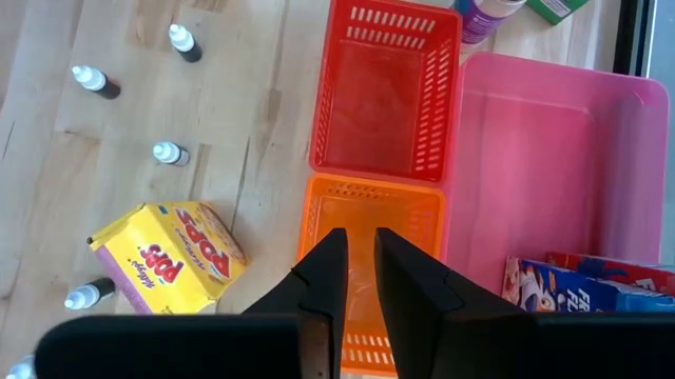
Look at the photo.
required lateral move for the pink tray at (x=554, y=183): right
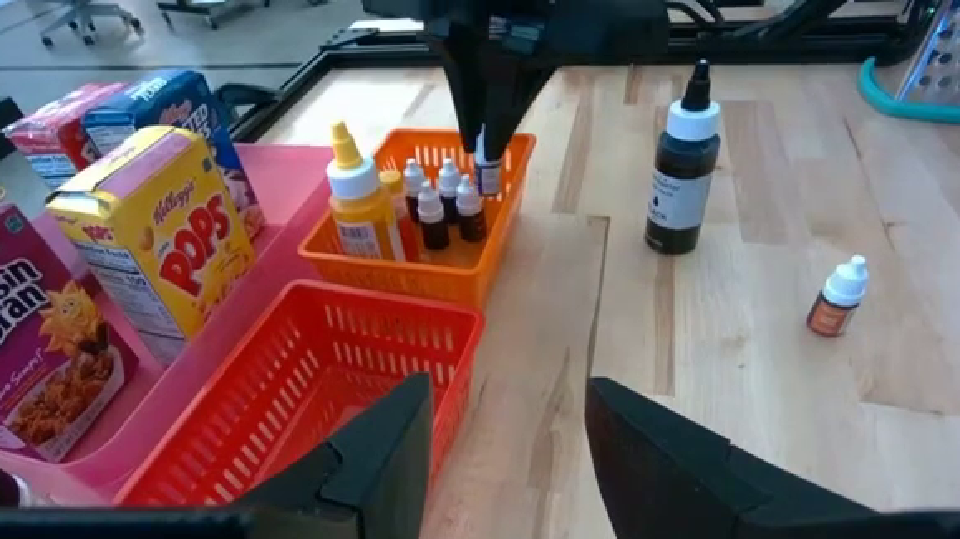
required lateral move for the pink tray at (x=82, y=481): left
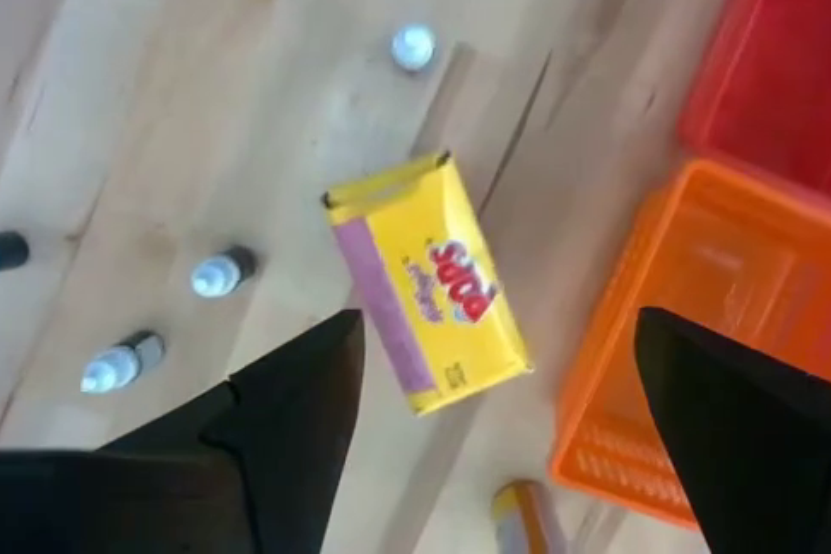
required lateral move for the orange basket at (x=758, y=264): right
